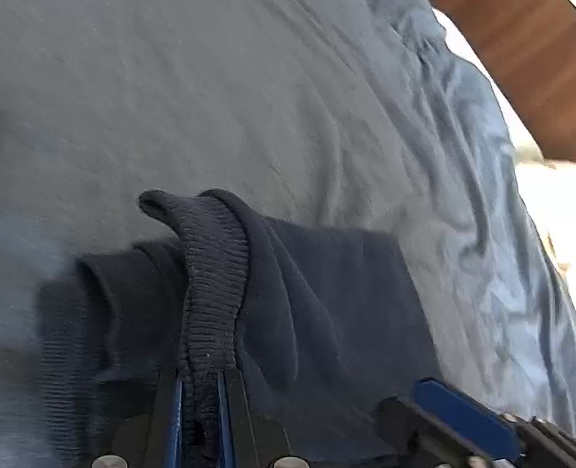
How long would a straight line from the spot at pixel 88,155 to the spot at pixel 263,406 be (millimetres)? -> 149mm.
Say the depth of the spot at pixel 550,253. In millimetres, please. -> 693mm.
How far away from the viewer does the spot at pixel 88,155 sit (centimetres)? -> 21.1cm.
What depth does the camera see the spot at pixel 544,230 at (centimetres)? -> 70.1cm.
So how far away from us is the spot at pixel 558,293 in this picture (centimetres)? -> 59.9cm.
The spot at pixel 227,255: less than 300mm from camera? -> Yep.
